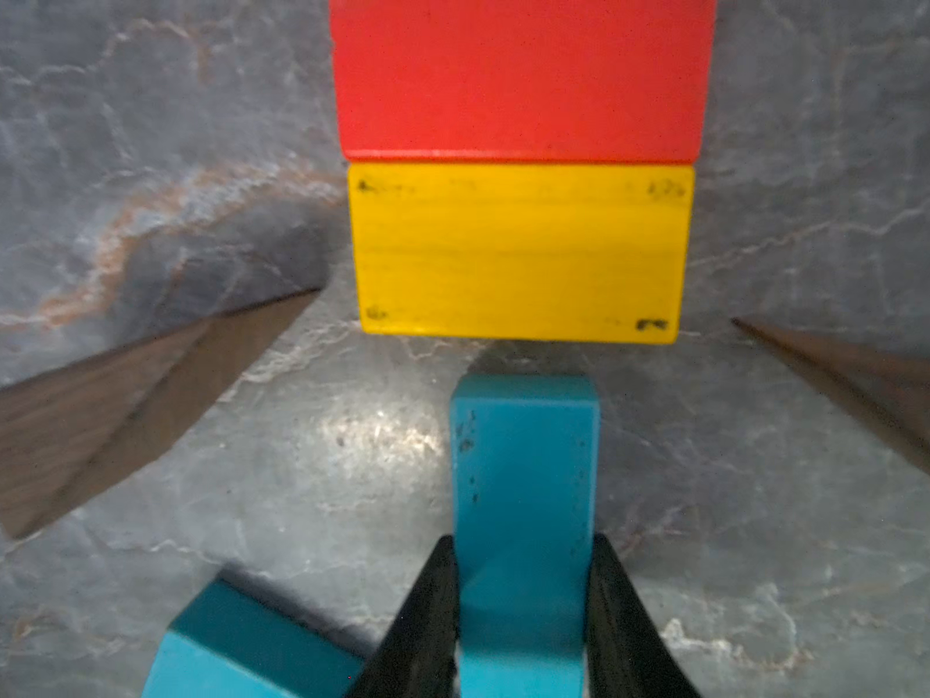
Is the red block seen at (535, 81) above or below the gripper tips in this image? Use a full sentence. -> In the image, the red block seen at (535, 81) is above the gripper tips.
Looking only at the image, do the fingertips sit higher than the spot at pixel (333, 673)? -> Yes.
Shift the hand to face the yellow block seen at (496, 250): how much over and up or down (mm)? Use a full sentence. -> In the wrist camera view, aligning the jaws with the yellow block seen at (496, 250) takes a move of 4 millimetres to the left and 70 millimetres up.
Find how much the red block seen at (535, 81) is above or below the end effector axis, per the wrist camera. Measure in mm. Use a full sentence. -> To bring the jaws onto the red block seen at (535, 81) vertically in the wrist view, the gripper should travel 95 millimetres up.
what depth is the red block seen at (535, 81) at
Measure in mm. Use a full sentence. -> The estimated depth of the red block seen at (535, 81) from the camera is 63 millimetres.
